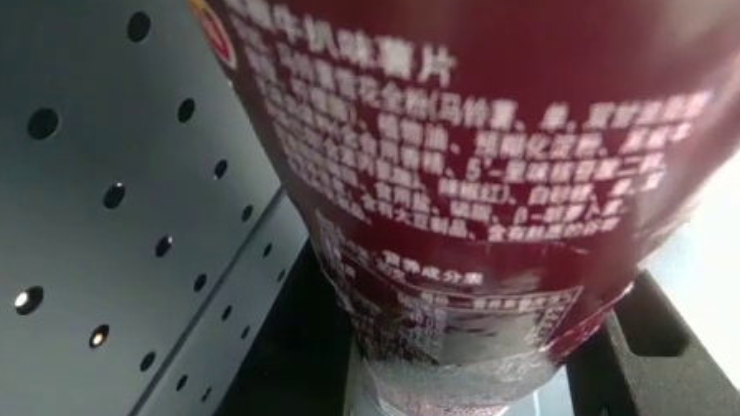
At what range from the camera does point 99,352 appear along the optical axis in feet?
0.405

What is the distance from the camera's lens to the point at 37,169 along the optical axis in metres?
0.096

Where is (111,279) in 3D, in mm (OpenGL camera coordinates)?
(-55, -15, -118)

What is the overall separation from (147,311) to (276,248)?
0.196ft

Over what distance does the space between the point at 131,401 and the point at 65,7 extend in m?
0.099

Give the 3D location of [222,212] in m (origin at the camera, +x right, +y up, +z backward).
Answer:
(-0.039, -0.001, -0.148)

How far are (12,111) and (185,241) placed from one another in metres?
0.056

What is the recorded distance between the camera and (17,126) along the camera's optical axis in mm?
90

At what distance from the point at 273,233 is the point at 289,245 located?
18 mm

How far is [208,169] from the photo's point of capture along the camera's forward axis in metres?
0.136

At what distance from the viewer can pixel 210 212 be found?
0.143 m

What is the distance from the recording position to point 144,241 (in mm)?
124

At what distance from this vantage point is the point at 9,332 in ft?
0.328

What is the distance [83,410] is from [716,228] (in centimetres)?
24.3

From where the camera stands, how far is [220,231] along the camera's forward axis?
0.496 ft

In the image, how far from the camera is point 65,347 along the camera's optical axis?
0.113 m

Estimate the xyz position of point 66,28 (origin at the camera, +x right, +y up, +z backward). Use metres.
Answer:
(-0.049, 0.029, -0.091)

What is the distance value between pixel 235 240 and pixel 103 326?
0.046 m
